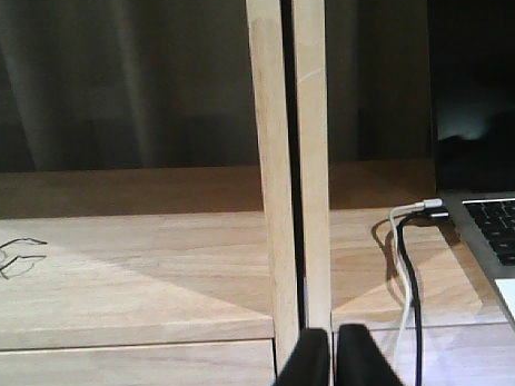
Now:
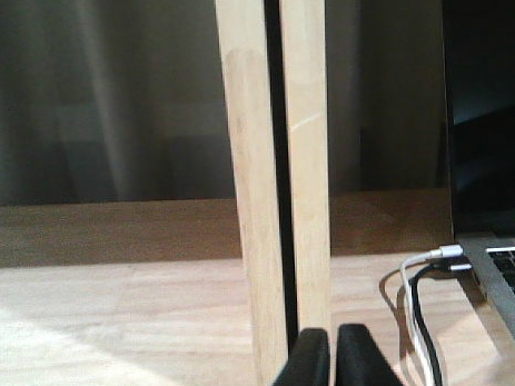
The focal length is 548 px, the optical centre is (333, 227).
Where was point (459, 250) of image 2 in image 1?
[440, 202]
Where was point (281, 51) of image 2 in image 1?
[292, 21]
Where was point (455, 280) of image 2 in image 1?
[435, 227]
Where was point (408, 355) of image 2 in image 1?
[393, 278]
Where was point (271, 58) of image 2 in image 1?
[285, 26]
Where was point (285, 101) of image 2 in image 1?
[294, 59]
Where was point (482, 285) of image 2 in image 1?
[456, 228]
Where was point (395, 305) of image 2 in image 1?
[384, 244]
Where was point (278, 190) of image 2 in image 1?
[289, 130]
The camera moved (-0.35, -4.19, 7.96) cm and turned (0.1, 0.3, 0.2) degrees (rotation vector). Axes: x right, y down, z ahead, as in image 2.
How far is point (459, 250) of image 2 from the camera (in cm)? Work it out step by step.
Match in image 1: (440, 202)
Lens distortion: small
Without the rotation = (440, 202) rotated by (-0.1, -0.3, -0.2) degrees = (437, 203)
Disparity in y = 203 - 250 = -47 px
Pixels from centre = 203 - 227 = -24 px
Depth = (focal length · move down - pixels from centre · move ahead) / disparity = (548 · (-4.19) - (-24) · 7.96) / (-47) = (-2296.12 - (-191.04)) / (-47) = -2105.08 / (-47) = 44.8 cm
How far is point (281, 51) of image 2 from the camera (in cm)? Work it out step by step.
Match in image 1: (292, 21)
Lens distortion: small
Without the rotation = (292, 21) rotated by (-0.1, -0.3, -0.2) degrees = (288, 22)
Disparity in y = 22 - 51 = -29 px
Pixels from centre = 22 - 227 = -205 px
Depth = (focal length · move down - pixels from centre · move ahead) / disparity = (548 · (-4.19) - (-205) · 7.96) / (-29) = (-2296.12 - (-1631.8)) / (-29) = -664.32 / (-29) = 22.9 cm
